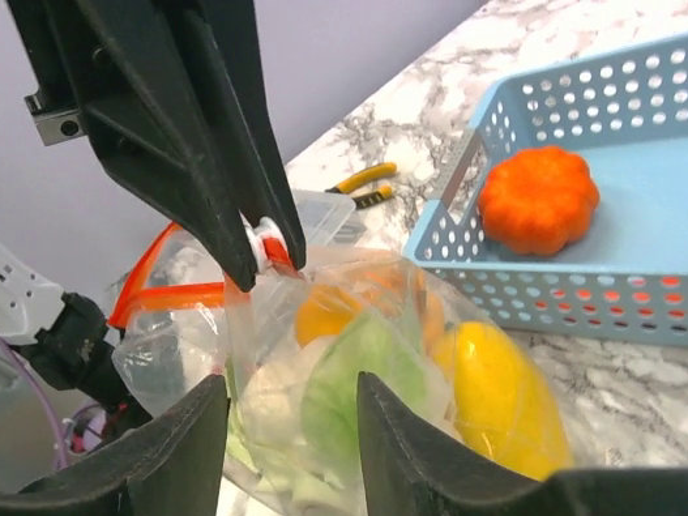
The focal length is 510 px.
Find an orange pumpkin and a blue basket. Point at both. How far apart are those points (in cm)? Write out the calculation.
Orange pumpkin: pixel (538, 199), depth ≈ 36.5 cm
Blue basket: pixel (640, 110), depth ≈ 39.3 cm
Gap across the image ≈ 12.0 cm
Depth gap = 39.3 - 36.5 = 2.8 cm
Straight-line distance = √(gap across the image² + depth gap²) = √(12.0² + 2.8²) = 12.3 cm
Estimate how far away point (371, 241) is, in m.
0.54
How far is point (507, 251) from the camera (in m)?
0.42
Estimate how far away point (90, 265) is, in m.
0.82
